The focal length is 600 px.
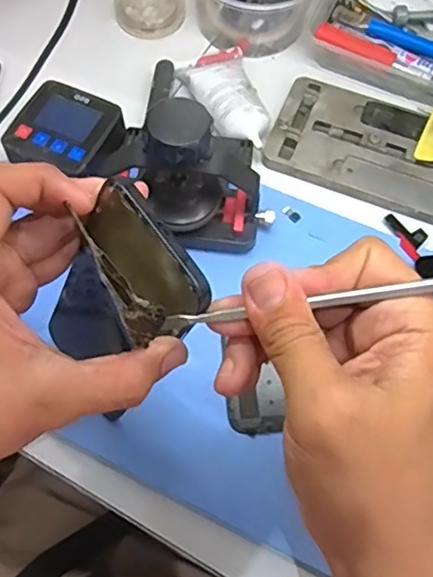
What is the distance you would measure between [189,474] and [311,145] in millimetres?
253

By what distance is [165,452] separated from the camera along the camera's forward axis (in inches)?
14.74

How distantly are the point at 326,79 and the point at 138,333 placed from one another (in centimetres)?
33.6

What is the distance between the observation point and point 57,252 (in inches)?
11.50

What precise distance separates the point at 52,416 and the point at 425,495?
5.75 inches

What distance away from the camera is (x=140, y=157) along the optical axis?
35.9 centimetres

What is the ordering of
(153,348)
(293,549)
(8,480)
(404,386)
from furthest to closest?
(8,480) → (293,549) → (153,348) → (404,386)

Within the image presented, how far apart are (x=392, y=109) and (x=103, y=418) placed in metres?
0.319

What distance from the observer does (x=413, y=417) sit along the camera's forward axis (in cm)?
21.8

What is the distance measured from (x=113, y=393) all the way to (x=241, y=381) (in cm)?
5.3

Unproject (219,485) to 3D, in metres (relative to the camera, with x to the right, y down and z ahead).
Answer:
(0.001, 0.117, 0.370)

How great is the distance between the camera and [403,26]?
0.482 meters

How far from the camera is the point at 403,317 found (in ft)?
0.767

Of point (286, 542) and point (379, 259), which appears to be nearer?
point (379, 259)

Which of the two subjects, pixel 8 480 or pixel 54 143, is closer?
pixel 54 143

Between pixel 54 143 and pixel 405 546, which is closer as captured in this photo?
pixel 405 546

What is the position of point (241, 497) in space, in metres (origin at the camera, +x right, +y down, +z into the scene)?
(0.014, 0.122, 0.366)

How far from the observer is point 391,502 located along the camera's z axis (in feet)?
0.707

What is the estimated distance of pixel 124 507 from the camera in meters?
0.371

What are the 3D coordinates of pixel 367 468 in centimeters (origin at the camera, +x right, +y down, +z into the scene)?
(5.0, 6.0, 20.9)

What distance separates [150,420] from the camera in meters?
0.376

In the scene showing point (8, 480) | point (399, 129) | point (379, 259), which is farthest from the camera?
point (8, 480)

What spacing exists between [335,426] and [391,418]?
22 mm
